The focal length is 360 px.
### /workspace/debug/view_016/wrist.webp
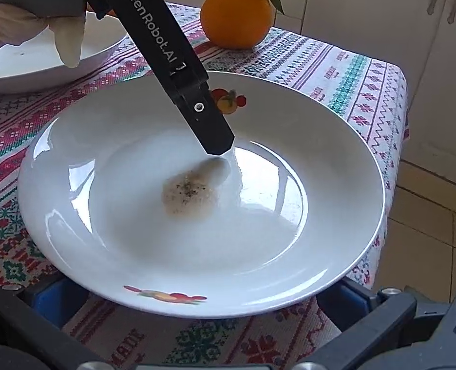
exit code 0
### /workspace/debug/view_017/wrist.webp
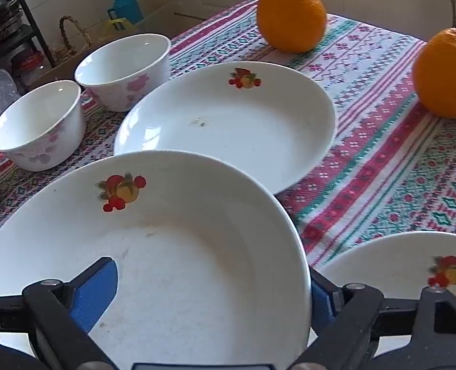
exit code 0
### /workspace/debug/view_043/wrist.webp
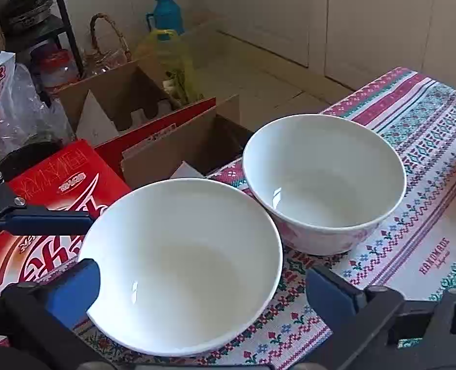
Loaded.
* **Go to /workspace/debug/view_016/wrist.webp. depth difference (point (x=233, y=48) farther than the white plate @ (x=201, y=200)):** 20.6 centimeters
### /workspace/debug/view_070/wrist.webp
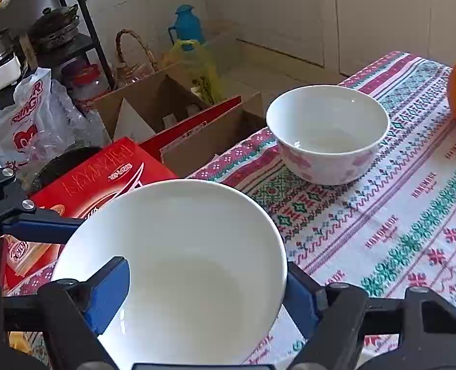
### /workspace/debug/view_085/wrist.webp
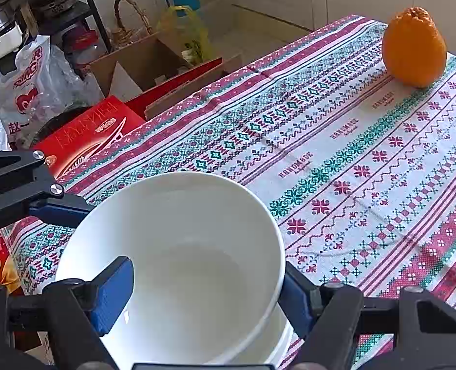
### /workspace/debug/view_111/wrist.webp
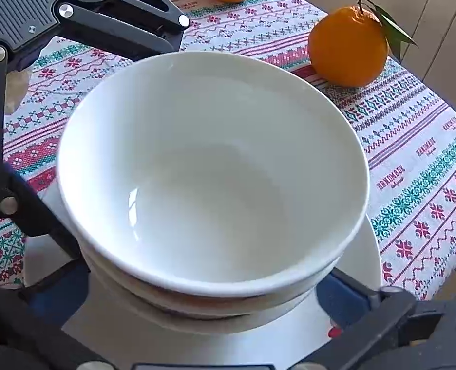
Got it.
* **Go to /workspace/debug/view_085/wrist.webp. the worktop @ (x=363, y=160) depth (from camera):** 32.6 centimeters
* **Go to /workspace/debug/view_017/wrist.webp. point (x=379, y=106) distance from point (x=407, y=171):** 8.2 centimeters
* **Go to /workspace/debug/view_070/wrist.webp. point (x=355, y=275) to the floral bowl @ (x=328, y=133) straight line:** 15.1 centimeters
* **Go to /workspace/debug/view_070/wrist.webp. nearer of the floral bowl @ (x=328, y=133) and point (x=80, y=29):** the floral bowl @ (x=328, y=133)
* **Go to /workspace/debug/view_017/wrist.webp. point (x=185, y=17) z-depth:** 169.3 centimeters
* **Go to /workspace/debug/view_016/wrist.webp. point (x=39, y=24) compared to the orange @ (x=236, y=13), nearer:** point (x=39, y=24)
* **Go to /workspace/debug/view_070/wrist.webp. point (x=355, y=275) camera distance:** 24.9 centimeters
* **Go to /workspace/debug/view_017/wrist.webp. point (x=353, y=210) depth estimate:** 24.6 centimeters
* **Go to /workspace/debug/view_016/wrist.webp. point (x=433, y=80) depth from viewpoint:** 87.6 centimeters
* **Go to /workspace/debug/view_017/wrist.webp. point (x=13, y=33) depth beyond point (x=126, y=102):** 90.5 centimeters
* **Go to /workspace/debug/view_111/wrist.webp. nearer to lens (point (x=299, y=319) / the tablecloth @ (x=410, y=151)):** point (x=299, y=319)
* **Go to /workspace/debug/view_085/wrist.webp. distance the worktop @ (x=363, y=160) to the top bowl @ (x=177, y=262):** 22.1 centimeters
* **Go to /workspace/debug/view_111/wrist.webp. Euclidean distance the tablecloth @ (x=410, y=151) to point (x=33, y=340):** 32.4 centimeters
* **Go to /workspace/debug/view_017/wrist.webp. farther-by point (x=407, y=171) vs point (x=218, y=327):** 12.3 centimeters
